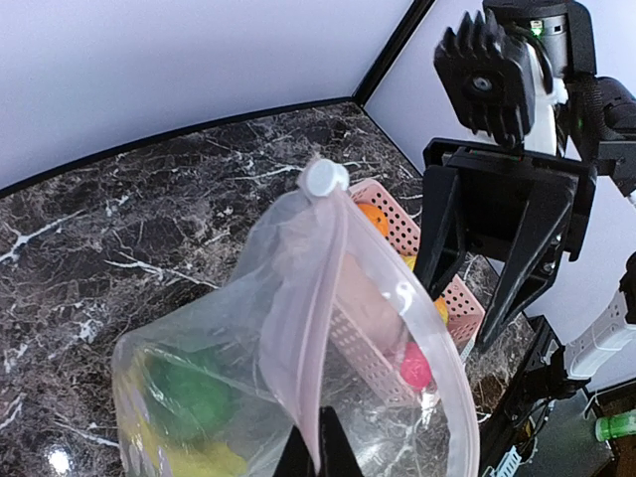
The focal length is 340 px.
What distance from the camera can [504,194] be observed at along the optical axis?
151 mm

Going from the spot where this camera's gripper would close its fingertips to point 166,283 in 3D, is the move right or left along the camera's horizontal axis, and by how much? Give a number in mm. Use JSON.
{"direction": "left", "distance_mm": 185}

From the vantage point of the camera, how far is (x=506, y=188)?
0.147m

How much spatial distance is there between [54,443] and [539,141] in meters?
0.500

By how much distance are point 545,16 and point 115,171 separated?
1.750ft

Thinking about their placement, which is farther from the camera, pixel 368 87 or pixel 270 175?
pixel 368 87

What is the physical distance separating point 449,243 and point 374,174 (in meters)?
0.524

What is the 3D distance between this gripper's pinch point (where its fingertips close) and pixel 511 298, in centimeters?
9.2

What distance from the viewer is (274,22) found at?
0.486 m

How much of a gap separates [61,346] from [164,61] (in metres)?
0.410

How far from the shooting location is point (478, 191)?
161 millimetres

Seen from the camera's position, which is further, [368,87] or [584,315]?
[368,87]

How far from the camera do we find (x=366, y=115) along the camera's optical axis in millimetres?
829

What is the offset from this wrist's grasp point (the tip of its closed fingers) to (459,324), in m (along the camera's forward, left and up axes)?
(0.412, -0.240, -0.082)

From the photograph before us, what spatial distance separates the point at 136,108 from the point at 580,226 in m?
0.561

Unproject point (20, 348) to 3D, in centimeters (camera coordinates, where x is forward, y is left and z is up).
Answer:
(28.7, 34.1, -12.8)

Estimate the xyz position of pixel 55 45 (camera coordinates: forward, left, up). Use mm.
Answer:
(284, 307, 235)

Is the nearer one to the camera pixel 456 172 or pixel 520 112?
pixel 520 112

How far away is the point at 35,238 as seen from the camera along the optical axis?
35.5 centimetres

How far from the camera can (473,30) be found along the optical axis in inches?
3.77

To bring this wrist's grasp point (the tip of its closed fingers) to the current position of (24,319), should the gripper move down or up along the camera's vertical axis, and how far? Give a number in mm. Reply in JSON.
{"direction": "down", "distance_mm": 42}

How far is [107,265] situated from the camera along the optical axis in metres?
0.385

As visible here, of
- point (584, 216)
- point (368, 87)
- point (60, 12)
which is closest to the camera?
point (584, 216)

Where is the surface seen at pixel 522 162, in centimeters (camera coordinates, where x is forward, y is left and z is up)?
(14.5, -10.7, 3.9)

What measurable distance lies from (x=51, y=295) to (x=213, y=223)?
0.248 m

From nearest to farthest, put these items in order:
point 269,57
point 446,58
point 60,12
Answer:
point 446,58 → point 60,12 → point 269,57

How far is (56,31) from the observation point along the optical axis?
0.270 metres
